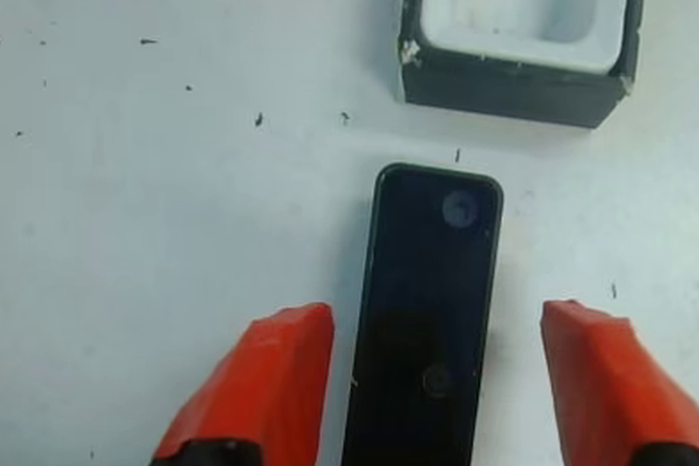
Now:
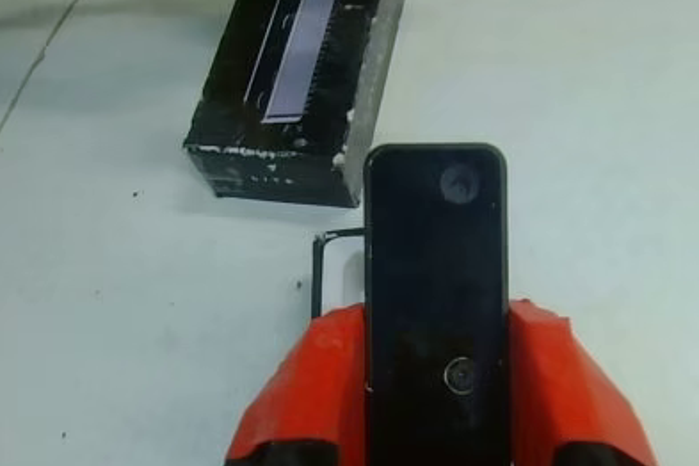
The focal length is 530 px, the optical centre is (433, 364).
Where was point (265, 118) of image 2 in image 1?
out of view
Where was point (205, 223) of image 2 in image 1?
out of view
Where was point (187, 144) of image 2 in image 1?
out of view
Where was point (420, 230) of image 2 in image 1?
moved
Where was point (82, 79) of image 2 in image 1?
out of view
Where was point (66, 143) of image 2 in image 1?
out of view
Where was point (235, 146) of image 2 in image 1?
out of view
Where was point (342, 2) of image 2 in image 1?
out of view
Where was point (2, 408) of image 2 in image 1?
out of view
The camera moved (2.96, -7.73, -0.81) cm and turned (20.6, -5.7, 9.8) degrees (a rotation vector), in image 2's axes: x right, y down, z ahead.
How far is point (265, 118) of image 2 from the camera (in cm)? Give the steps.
Same point in image 1: out of view, so can't triangulate
Estimated depth: about 17.2 cm
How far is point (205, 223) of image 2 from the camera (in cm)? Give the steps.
Same point in image 1: out of view, so can't triangulate
Estimated depth: about 19.0 cm
